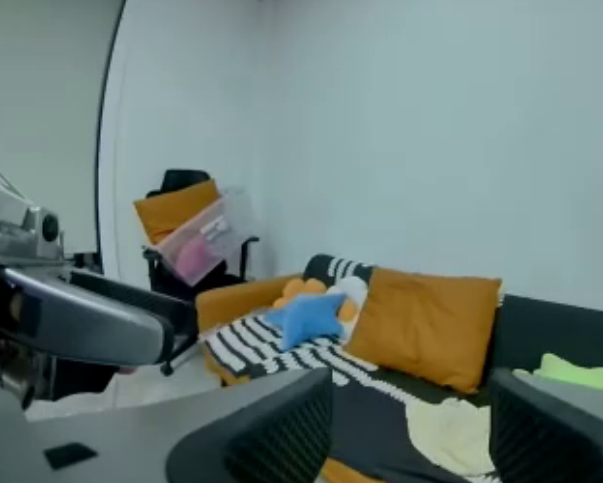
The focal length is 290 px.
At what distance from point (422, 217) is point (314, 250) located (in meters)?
0.782

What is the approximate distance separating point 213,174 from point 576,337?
7.418 ft

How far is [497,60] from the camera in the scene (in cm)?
79.2

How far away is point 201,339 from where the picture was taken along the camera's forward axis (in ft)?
4.485

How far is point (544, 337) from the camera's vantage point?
0.672 meters

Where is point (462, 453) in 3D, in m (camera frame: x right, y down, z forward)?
(0.310, 0.474, 0.491)

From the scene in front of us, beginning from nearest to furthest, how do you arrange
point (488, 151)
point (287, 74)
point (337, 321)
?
1. point (488, 151)
2. point (337, 321)
3. point (287, 74)

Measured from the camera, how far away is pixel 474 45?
0.861m

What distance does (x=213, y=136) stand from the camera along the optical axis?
2.128 metres

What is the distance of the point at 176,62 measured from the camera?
6.287 feet

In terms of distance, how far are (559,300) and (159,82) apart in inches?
98.96

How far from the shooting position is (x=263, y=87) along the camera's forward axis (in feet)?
7.157

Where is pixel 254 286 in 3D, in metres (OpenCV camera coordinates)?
(-0.239, 0.225, 1.521)

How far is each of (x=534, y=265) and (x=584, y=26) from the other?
870 millimetres

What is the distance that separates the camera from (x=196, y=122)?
2.056 metres

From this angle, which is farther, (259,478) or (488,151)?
(488,151)

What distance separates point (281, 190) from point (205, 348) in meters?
1.109

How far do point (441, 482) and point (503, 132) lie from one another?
1066 mm

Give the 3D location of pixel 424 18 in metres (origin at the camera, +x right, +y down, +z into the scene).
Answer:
(0.479, -1.024, 1.037)

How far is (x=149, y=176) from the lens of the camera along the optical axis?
1951 mm

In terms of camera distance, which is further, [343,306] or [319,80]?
[319,80]

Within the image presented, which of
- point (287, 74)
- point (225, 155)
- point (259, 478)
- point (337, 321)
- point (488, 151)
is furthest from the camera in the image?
point (225, 155)

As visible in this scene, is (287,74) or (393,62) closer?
(393,62)
